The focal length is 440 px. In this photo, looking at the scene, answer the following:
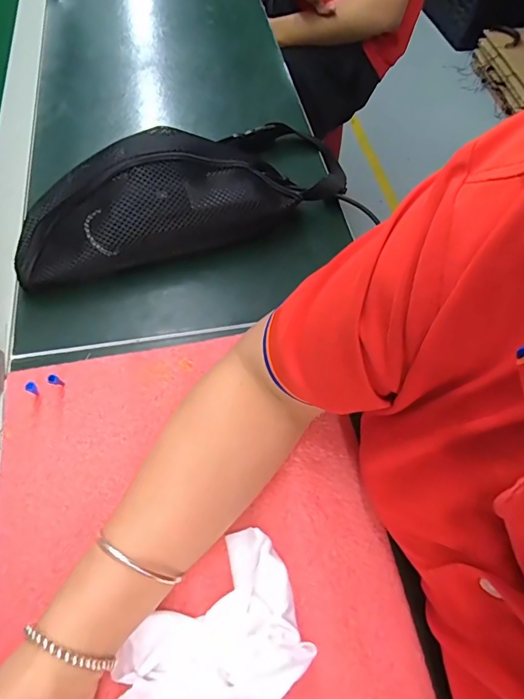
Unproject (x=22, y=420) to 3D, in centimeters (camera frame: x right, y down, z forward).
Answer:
(-18.8, 5.2, 35.9)

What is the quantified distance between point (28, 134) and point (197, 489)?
46.5cm

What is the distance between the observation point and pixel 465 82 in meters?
1.868

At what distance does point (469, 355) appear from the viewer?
0.630ft

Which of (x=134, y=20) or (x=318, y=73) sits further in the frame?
(x=134, y=20)

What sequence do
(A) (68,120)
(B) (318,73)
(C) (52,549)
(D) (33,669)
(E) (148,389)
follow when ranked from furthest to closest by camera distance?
(B) (318,73), (A) (68,120), (E) (148,389), (C) (52,549), (D) (33,669)

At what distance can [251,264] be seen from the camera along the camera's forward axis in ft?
1.430

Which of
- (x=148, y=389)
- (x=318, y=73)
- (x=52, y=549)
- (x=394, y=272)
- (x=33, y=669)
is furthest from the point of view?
(x=318, y=73)

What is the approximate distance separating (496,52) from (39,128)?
2138 millimetres

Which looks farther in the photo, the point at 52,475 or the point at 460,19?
the point at 460,19

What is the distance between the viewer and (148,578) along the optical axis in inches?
10.87

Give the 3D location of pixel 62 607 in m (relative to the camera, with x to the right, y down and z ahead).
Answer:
(-0.108, 0.137, 0.262)

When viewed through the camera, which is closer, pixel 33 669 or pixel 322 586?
pixel 33 669

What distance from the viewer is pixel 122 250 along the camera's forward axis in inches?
16.08

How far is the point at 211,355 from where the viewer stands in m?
0.393

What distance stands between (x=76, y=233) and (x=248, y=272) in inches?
6.58

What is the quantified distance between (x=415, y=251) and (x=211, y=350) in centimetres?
23.7

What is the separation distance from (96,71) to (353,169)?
1.119 m

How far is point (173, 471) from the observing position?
0.300m

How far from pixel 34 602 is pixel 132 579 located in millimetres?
93

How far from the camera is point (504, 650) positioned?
226 mm

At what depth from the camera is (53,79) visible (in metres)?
0.534

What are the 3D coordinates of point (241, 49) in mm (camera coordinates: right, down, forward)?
(-30, -438, 578)
